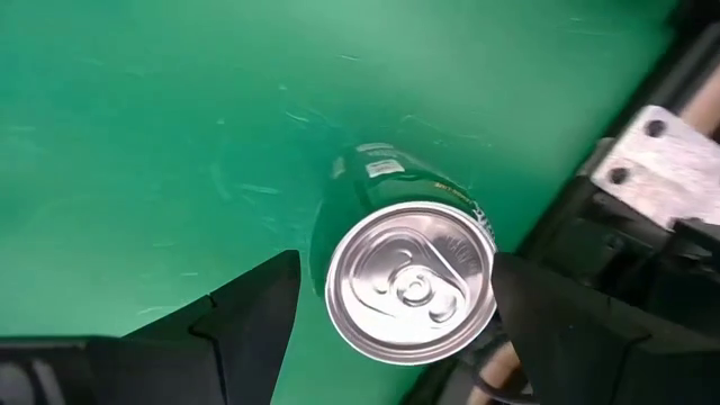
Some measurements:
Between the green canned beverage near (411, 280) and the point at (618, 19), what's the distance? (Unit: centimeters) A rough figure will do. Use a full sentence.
The green canned beverage near (411, 280) and the point at (618, 19) are 17 cm apart.

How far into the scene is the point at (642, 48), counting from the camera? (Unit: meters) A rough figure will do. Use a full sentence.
Measured from the camera, the point at (642, 48) is 0.18 m away.

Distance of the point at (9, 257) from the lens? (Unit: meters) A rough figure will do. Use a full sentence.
The estimated depth of the point at (9, 257) from the camera is 0.24 m.

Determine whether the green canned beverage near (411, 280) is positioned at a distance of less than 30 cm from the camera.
yes

